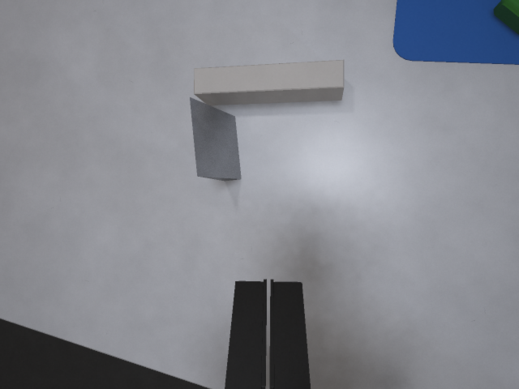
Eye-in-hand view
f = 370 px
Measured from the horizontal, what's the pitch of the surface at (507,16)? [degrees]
90
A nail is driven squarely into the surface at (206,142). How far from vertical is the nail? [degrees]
78
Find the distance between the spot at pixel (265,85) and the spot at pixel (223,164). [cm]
7
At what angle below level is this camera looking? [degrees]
80
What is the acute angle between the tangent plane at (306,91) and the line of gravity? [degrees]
2
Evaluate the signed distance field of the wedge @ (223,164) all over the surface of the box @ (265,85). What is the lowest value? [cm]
1
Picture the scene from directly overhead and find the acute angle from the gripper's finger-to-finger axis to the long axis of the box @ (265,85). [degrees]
0
